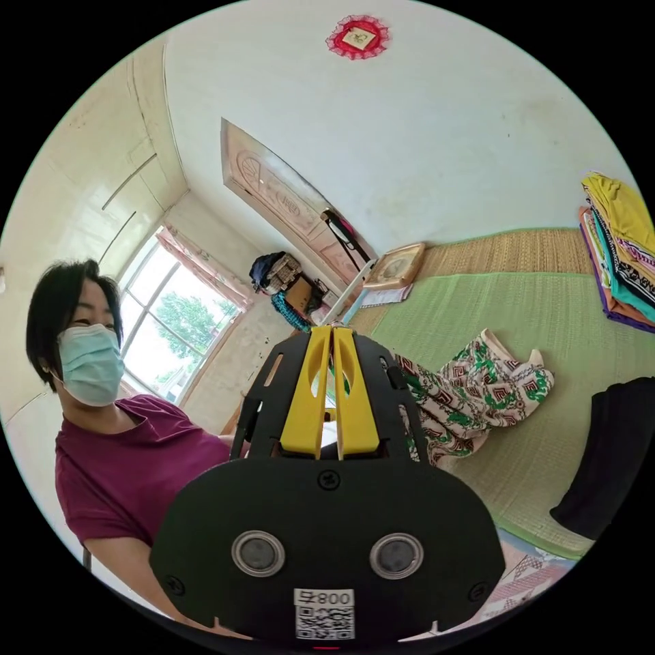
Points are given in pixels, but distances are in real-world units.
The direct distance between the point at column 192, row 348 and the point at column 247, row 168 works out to 308 centimetres.
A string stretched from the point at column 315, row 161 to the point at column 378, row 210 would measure 53 centimetres.
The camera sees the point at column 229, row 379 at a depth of 321 centimetres.
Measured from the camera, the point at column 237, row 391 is 328 centimetres away.
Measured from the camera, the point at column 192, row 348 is 303 centimetres away.
